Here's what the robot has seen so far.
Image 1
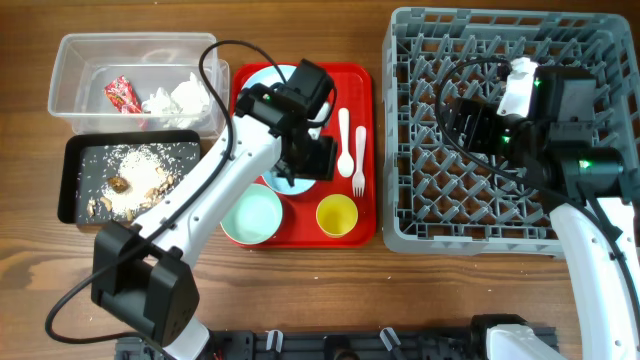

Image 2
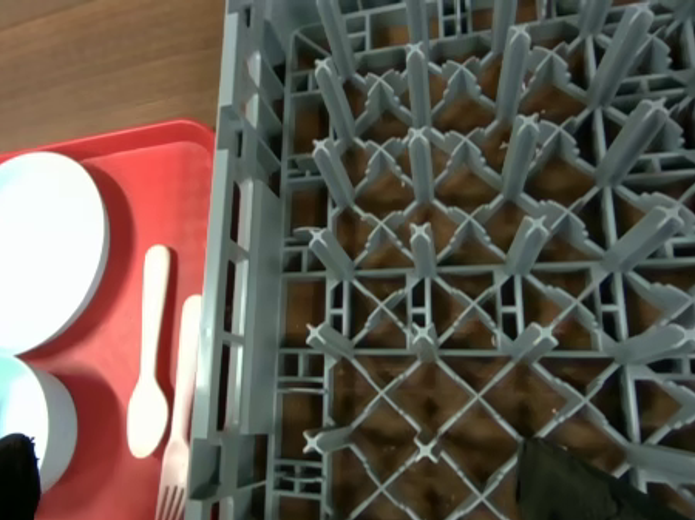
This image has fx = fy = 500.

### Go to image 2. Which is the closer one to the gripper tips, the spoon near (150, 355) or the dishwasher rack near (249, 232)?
The dishwasher rack

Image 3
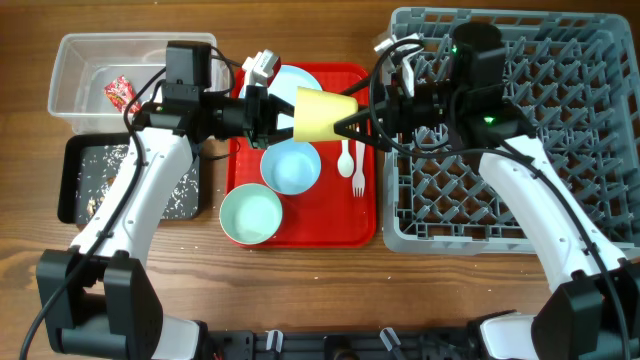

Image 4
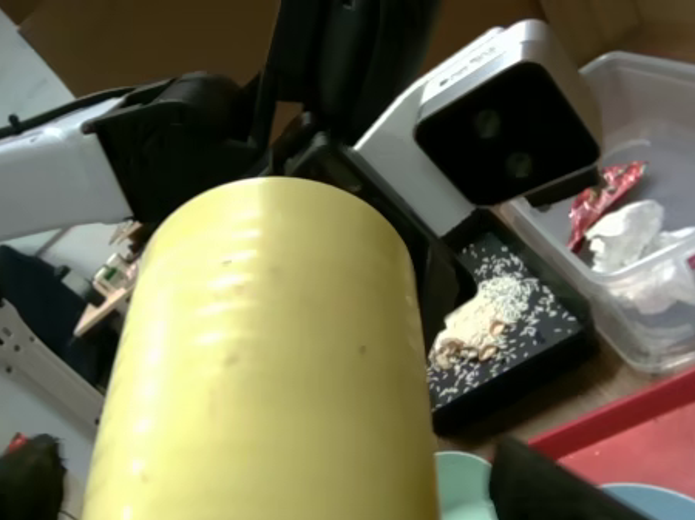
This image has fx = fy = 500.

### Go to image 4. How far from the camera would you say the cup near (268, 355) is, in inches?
3.2 inches

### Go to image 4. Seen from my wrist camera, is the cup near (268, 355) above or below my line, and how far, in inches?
1.0 inches up

